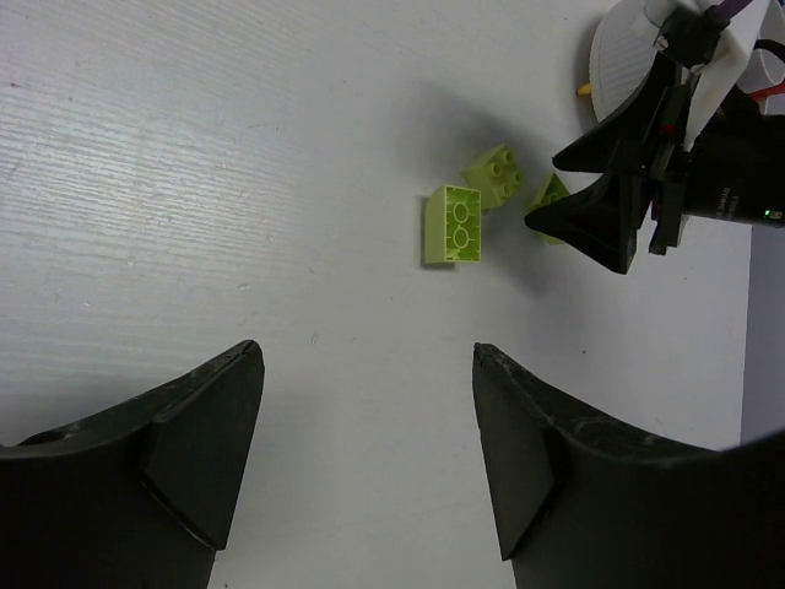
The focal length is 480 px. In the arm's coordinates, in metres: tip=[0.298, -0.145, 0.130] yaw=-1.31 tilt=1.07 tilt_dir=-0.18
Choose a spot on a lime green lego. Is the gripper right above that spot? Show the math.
Lime green lego: pixel (454, 205)
Spot straight below the gripper: (232, 337)
Gap right in the image ≈ 0.131 m
Gap up in the image ≈ 0.080 m
Image right, in the arm's axes = (cos(yaw), sin(yaw)) = (cos(-1.31), sin(-1.31)) = (0.258, -0.966)
Image up, in the arm's axes = (-sin(yaw), cos(yaw)) = (0.966, 0.258)
Move = gap right × image right + gap up × image up = 0.131 × (0.258, -0.966) + 0.080 × (0.966, 0.258) = (0.111, -0.106) m
Goal = tip + move = (0.298, -0.145) + (0.111, -0.106) = (0.409, -0.251) m
Distance to move = √(0.111² + (-0.106)²) = 0.153 m
Lined up (within 0.02 m)? 0.153 ≥ 0.02, so no
